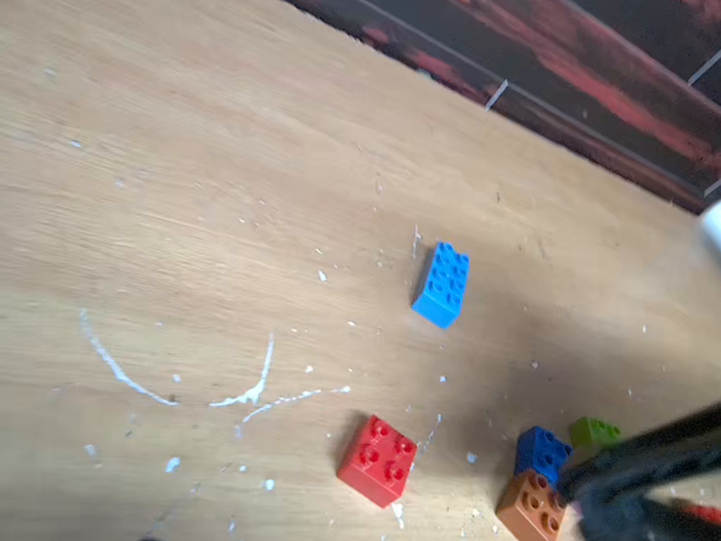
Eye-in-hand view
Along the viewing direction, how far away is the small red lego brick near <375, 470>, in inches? The camera is 9.8in from the small red lego brick near <375, 470>.
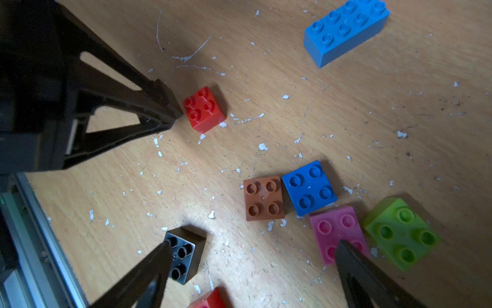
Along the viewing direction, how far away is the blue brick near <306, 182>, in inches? The camera is 5.3in from the blue brick near <306, 182>.
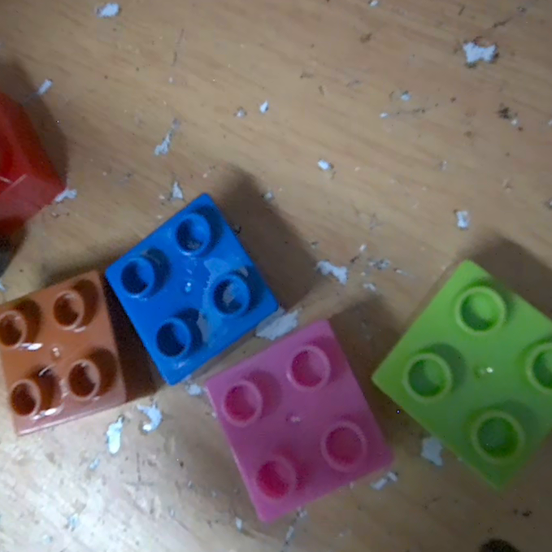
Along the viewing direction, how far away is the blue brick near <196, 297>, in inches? The camera is 5.0in from the blue brick near <196, 297>.
